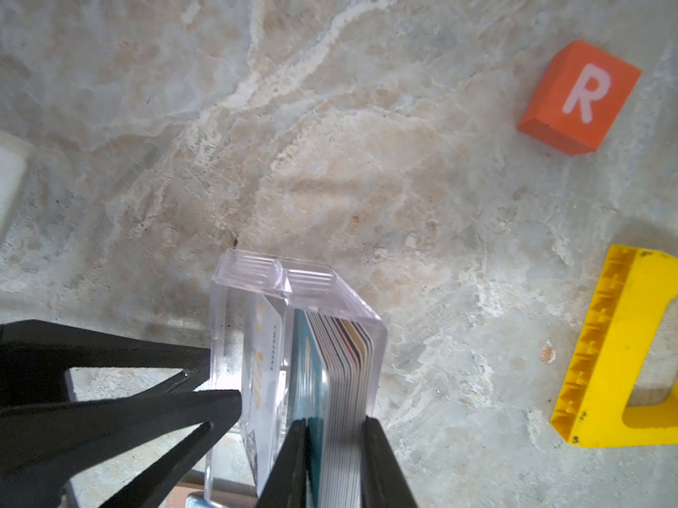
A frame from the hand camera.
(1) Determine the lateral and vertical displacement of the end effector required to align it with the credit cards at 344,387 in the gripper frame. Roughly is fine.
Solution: Translate 0 cm right and 2 cm up.
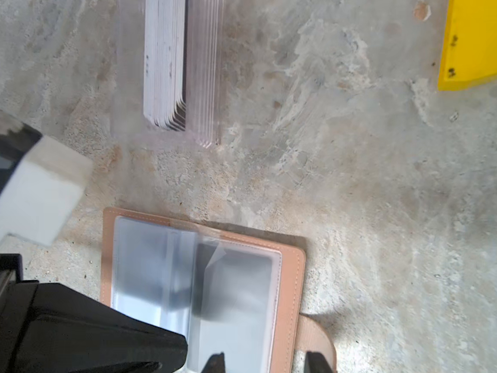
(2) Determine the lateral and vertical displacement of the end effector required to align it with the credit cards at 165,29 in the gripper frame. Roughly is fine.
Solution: Translate 4 cm left and 9 cm up.
